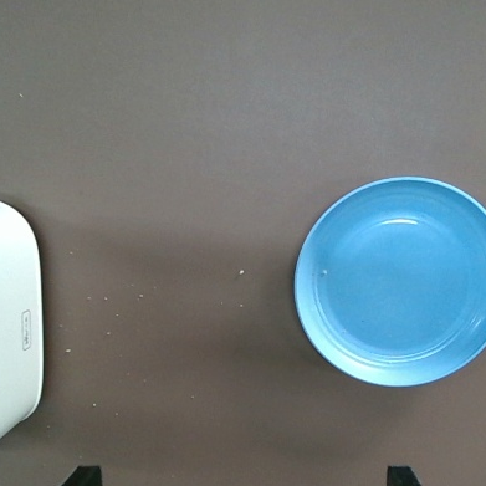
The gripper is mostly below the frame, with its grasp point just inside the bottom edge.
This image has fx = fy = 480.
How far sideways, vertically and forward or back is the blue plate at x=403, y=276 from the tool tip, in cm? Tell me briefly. 13.1 centimeters right, 5.2 centimeters up and 30.2 centimeters forward.
